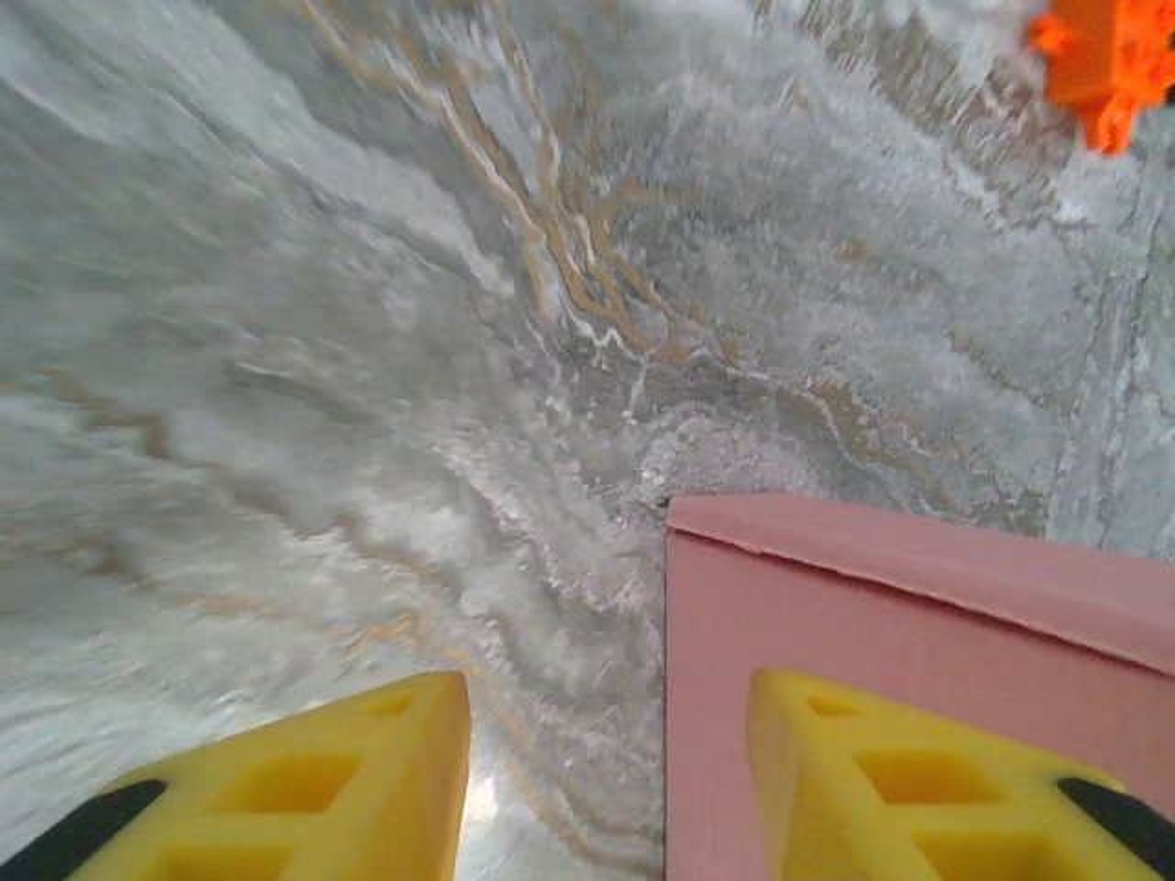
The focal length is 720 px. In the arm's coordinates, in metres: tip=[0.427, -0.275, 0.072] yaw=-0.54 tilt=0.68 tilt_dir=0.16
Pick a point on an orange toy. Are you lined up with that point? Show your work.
Orange toy: at (1111, 63)
Where the gripper would land if lowered straight down: (466, 620)
Error right in the image ≈ 0.186 m
Error up in the image ≈ 0.139 m
Image right, in the arm's axes = (cos(yaw), sin(yaw)) = (cos(-0.54), sin(-0.54)) = (0.858, -0.514)
Image up, in the arm's axes = (-sin(yaw), cos(yaw)) = (0.514, 0.858)
Move = error right × image right + error up × image up = 0.186 × (0.858, -0.514) + 0.139 × (0.514, 0.858) = (0.231, 0.024) m
Target = tip + move = (0.427, -0.275) + (0.231, 0.024) = (0.658, -0.251) m
Length of the move = √(0.231² + 0.024²) = 0.232 m
Lined up (within 0.02 m)? 0.232 ≥ 0.02, so no
